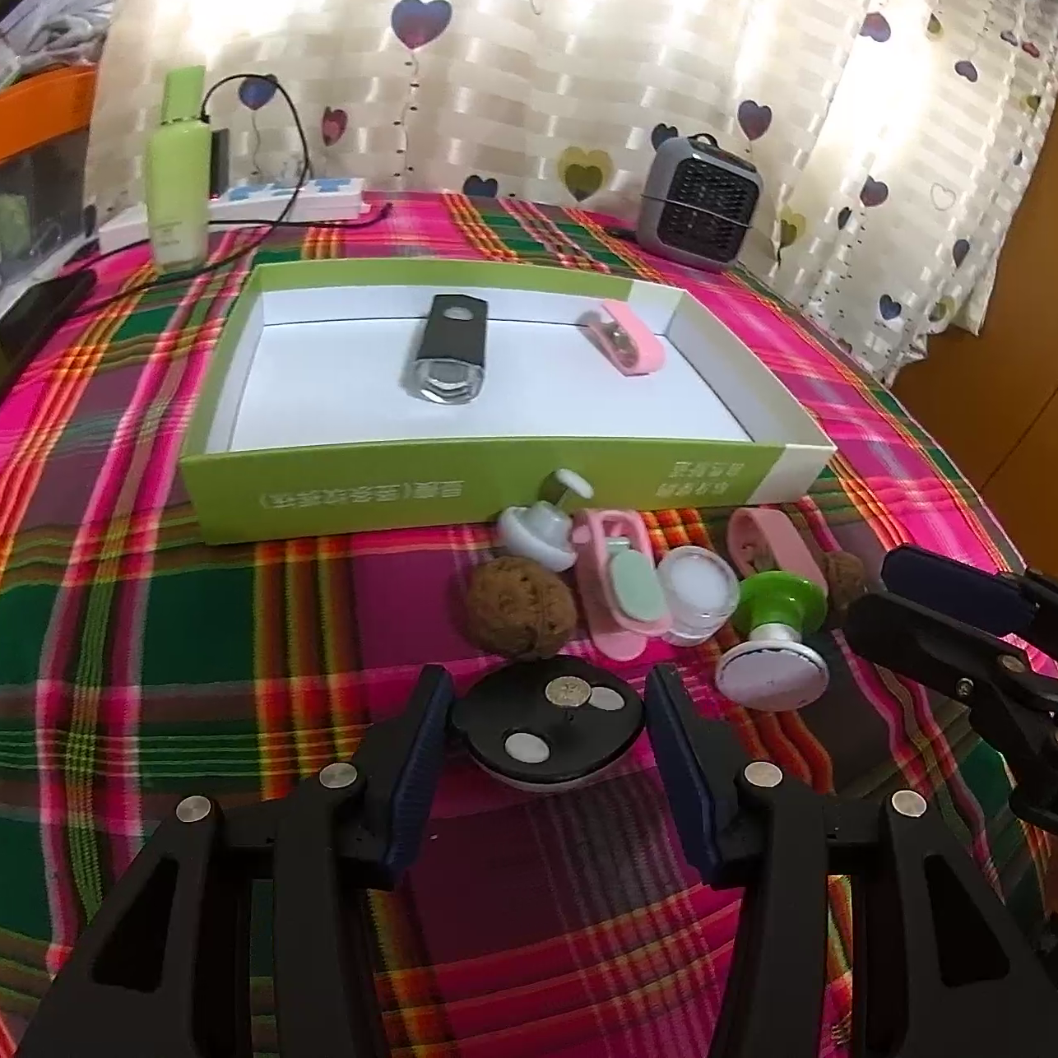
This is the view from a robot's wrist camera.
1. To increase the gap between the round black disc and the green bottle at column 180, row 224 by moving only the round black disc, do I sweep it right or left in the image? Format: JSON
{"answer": "right"}
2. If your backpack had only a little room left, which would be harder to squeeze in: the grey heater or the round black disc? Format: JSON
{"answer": "the grey heater"}
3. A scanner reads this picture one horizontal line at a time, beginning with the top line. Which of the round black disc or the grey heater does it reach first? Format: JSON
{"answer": "the grey heater"}
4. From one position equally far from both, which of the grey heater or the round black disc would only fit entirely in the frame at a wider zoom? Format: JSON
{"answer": "the grey heater"}
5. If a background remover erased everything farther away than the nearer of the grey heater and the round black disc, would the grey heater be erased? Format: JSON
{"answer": "yes"}
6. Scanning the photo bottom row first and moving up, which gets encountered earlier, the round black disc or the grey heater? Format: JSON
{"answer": "the round black disc"}
